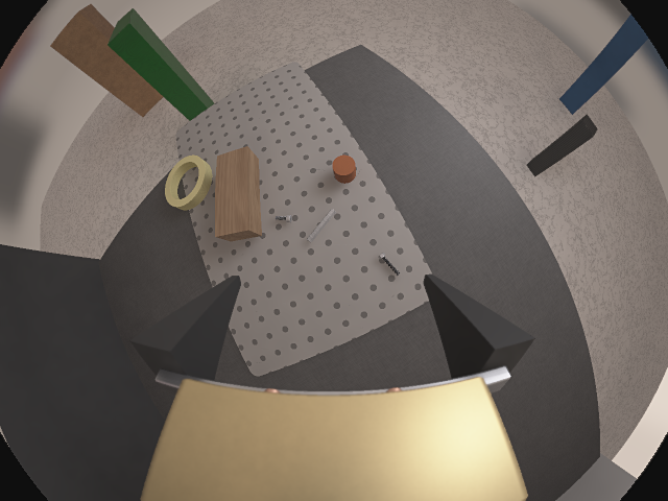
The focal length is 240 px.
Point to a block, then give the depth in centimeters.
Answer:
(237, 195), 32.0 centimeters

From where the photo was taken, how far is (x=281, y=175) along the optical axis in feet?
1.20

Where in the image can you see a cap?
(344,169)

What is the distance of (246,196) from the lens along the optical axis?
31.8cm

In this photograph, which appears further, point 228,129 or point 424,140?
point 228,129

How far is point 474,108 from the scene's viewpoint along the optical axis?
124.0cm

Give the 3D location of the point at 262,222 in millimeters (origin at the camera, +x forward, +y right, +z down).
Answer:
(359, -113, -44)

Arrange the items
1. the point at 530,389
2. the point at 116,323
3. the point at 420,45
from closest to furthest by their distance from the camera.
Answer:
1. the point at 530,389
2. the point at 116,323
3. the point at 420,45

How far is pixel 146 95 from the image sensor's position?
146.4cm

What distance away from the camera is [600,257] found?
3.240 feet

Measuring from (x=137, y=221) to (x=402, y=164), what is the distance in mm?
563

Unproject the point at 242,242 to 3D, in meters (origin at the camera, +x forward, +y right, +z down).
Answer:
(0.360, -0.146, -0.013)

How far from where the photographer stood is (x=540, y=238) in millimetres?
304

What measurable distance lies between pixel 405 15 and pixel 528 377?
2829 millimetres

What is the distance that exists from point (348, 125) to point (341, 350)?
1.189 feet

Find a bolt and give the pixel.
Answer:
(391,266)

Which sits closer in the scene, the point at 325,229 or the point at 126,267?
the point at 325,229

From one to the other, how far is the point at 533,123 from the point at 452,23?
53.75 inches

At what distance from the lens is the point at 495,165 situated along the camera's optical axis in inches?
12.93

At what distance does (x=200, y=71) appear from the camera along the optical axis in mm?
1600
